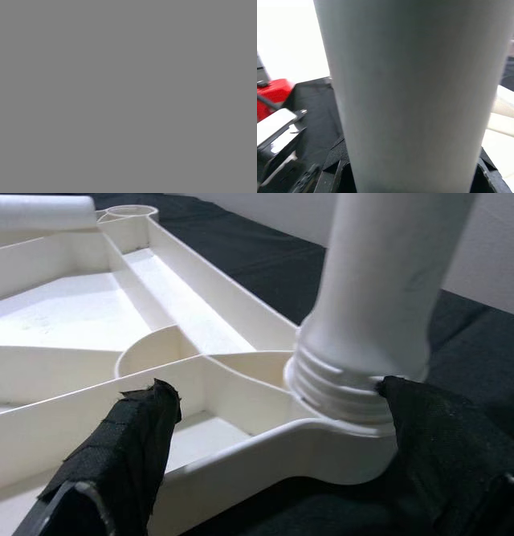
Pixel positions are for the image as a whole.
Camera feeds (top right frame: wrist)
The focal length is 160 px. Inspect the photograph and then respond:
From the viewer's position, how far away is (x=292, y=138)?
12.9cm

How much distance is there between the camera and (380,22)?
0.120ft

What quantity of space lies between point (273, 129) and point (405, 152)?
0.366 feet

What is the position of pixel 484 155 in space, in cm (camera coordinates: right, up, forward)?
(4.2, -2.5, 6.9)

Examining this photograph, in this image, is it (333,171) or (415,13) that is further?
(333,171)

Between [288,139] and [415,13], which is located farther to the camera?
[288,139]

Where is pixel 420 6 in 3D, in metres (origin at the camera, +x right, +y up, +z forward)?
(0.007, 0.019, 0.035)

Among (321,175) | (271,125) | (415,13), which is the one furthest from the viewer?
(271,125)

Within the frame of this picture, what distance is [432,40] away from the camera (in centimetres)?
3.7

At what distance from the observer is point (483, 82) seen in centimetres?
4.3

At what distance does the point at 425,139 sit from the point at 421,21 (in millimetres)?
32

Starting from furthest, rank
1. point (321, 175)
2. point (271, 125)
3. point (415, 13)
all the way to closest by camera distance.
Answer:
point (271, 125)
point (321, 175)
point (415, 13)

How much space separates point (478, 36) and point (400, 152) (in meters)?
0.038

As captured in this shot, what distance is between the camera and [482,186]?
6.4cm

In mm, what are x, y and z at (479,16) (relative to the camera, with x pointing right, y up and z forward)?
(21, 18, 37)

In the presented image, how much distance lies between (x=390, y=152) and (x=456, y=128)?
0.83 inches

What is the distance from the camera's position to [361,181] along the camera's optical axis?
6.1 centimetres

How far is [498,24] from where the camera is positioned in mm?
38

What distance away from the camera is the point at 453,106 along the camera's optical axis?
0.145 feet

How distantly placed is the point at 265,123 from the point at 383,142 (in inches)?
4.38

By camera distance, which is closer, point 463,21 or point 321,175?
point 463,21

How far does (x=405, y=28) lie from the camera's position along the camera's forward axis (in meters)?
0.036
